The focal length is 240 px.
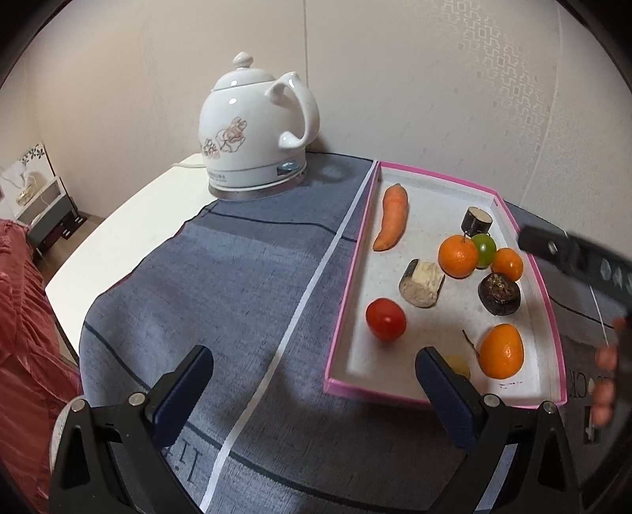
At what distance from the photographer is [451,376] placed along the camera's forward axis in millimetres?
76

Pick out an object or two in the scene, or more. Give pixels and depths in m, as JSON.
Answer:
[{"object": "green tomato", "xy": [485, 249], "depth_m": 0.190}, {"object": "dark-skinned cut stub", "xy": [476, 221], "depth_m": 0.221}, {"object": "white ceramic kettle", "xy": [254, 130], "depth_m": 0.237}, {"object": "dark round fruit", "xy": [499, 294], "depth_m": 0.161}, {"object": "red tomato", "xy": [385, 320], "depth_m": 0.151}, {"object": "carrot", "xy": [392, 222], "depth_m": 0.228}]

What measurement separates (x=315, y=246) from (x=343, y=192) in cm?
11.7

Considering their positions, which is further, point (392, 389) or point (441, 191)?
point (441, 191)

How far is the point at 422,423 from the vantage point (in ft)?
0.402

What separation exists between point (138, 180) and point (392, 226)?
0.864 meters

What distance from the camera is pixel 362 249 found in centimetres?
22.0

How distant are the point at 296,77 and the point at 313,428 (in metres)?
0.308

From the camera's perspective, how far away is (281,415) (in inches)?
5.20

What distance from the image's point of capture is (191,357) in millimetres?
89

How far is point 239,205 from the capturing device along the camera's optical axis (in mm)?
291

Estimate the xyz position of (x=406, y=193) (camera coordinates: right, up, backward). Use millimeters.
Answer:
(106, 94, -253)

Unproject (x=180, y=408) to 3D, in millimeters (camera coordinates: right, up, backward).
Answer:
(-49, -49, -69)

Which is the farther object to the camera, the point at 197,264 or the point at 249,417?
the point at 197,264

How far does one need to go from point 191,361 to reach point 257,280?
0.122 m

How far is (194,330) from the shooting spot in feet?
0.556

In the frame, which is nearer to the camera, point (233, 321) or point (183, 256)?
point (233, 321)

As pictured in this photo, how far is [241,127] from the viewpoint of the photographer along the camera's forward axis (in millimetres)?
231
